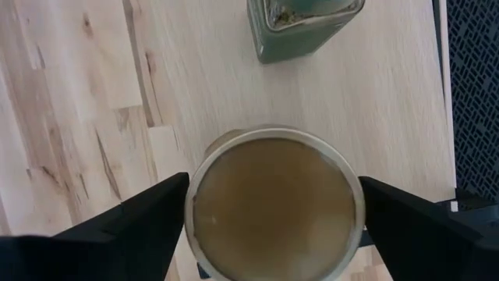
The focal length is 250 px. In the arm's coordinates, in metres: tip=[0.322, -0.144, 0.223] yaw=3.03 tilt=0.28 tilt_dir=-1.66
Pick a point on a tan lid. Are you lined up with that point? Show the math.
Tan lid: at (274, 204)
Going straight down, the gripper lands at: (275, 185)
Error right in the image ≈ -0.002 m
Error up in the image ≈ 0.000 m
Image right, in the arm's axes = (cos(yaw), sin(yaw)) = (cos(3.03), sin(3.03)) = (-0.994, 0.111)
Image up, in the arm's axes = (-sin(yaw), cos(yaw)) = (-0.111, -0.994)
Move = error right · image right + error up · image up = -0.002 · (-0.994, 0.111) + 0.000 · (-0.111, -0.994) = (0.002, 0.000) m
New position = tip + move = (0.322, -0.144) + (0.002, 0.000) = (0.324, -0.144) m
Distance to move = √(0.002² + 0.000²) = 0.002 m
Lined up (within 0.02 m)? 0.002 < 0.02, so yes
